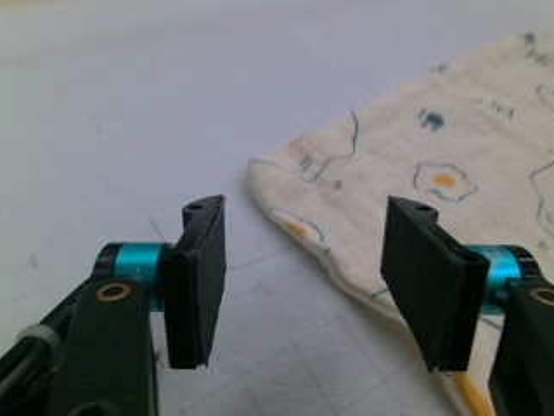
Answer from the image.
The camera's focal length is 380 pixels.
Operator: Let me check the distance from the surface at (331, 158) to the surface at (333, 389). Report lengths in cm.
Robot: 10.5 cm.
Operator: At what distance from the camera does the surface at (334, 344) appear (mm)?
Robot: 128 mm.
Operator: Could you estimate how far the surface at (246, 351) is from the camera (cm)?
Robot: 12.3 cm.
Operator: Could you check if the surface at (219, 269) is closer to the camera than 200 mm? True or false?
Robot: True.
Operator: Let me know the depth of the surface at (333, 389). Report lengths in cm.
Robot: 11.9 cm.
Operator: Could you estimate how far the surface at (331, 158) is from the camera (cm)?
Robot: 18.4 cm.
